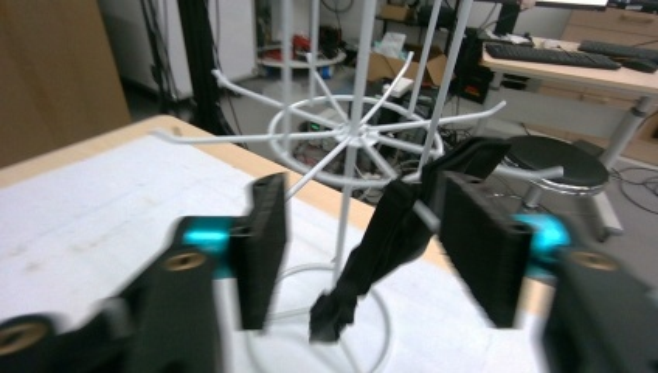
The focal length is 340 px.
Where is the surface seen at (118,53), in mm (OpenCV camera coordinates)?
(-1282, -809, 2045)

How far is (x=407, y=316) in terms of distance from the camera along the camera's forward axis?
33.1cm

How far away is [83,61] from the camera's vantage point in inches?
62.36

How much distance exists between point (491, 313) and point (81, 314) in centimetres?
36.2

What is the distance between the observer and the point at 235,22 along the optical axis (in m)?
2.266

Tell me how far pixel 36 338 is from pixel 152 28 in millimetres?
1338

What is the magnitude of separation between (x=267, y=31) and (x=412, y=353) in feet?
9.682

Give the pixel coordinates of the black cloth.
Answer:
(388, 233)

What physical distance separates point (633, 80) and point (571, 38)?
102.1cm

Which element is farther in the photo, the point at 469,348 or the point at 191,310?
the point at 469,348

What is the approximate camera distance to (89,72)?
1.620 metres

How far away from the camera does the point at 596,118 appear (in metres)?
1.513

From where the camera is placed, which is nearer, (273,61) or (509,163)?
(509,163)

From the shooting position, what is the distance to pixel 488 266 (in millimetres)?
78

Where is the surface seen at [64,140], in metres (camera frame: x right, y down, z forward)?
(-1.306, -0.225, 1.654)

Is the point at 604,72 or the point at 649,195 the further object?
the point at 649,195

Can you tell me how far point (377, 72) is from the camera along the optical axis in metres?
2.462

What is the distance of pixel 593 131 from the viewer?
5.065 feet
